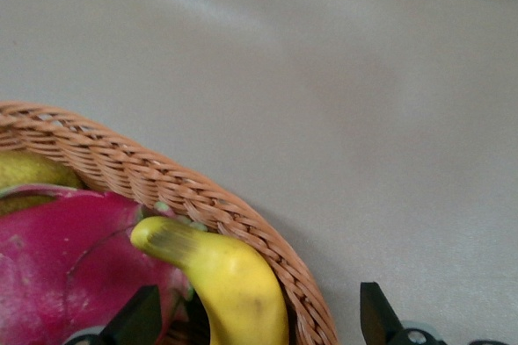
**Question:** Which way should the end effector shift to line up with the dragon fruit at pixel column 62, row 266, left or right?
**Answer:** left

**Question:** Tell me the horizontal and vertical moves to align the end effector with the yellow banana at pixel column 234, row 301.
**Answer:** 1.2 cm to the left and 0.2 cm down

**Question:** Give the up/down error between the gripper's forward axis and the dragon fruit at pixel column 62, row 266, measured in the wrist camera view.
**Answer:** 1.9 cm up

